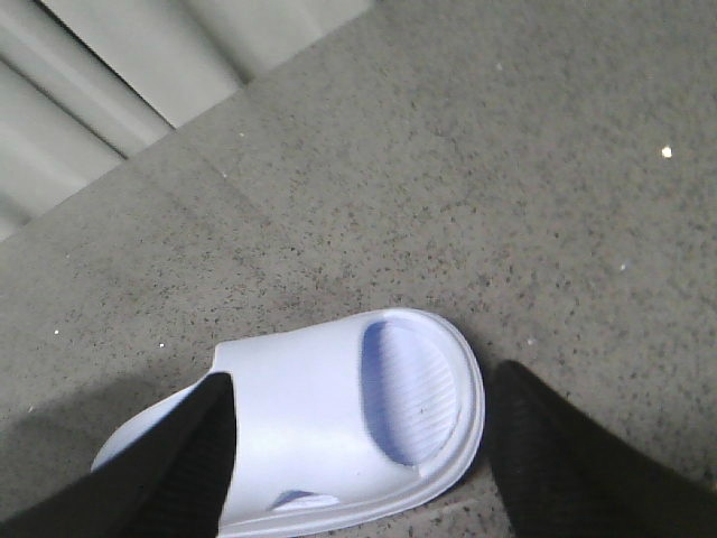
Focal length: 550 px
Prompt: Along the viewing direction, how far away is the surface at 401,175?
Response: 37.4cm

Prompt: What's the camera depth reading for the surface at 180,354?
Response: 38.9cm

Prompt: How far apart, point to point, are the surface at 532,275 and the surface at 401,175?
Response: 13.0cm

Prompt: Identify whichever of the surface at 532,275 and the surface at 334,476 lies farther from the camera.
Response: the surface at 532,275

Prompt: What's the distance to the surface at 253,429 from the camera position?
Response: 24.4cm

